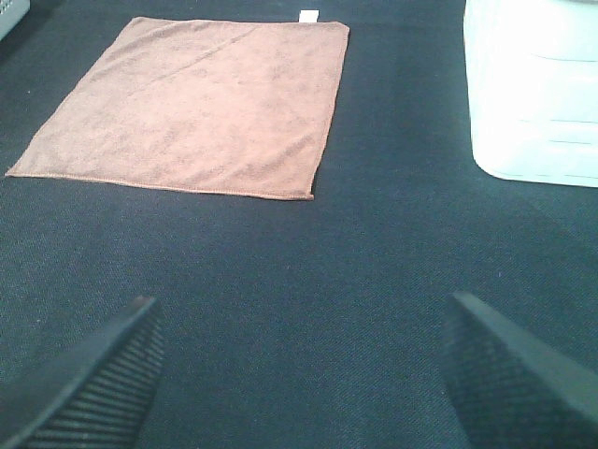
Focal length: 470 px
[request] How far am I from the bin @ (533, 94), measured at the fingertips in centimetres?
[reply] 29.4 centimeters
[request] would 24 centimeters of forward travel leave the gripper short of the towel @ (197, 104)
[reply] yes
[request] Does the towel lie on the left-hand or right-hand side of the gripper?
[reply] left
